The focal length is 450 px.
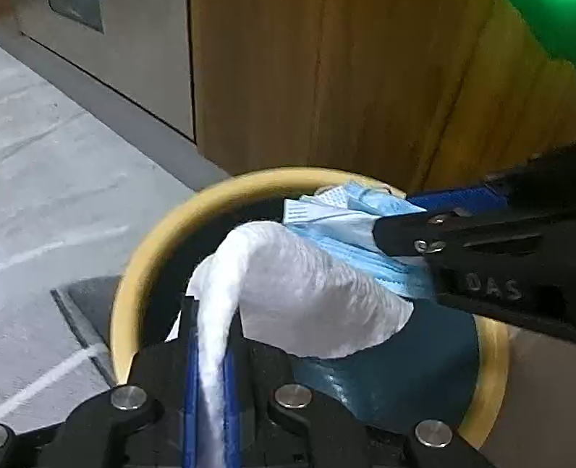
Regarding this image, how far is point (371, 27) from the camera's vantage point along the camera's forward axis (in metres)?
0.326

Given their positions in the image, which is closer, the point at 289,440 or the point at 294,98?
the point at 289,440

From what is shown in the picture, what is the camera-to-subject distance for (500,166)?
1.058 feet

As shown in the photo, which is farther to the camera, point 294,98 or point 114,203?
point 114,203

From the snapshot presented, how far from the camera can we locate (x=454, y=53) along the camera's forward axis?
0.295 m

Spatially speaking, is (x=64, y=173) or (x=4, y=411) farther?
(x=64, y=173)

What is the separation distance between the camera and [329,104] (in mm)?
404

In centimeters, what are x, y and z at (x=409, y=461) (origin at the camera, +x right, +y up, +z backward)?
(2.3, -4.0, -7.0)

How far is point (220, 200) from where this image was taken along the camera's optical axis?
32.7cm

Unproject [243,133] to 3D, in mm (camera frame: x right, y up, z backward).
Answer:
(-51, 118, -513)

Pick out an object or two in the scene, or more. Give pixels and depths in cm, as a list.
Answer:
- dark mat (89, 309): 29.5 cm
- crumpled blue face mask (346, 222): 21.1 cm
- white paper towel (306, 294): 13.8 cm

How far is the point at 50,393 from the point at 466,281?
25.3 cm

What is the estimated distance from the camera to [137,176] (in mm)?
702

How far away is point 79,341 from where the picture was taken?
27.0 centimetres

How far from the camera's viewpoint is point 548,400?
0.857ft

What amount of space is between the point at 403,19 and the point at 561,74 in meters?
0.127

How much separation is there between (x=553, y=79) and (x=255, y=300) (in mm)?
263

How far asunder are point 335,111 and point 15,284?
486 mm
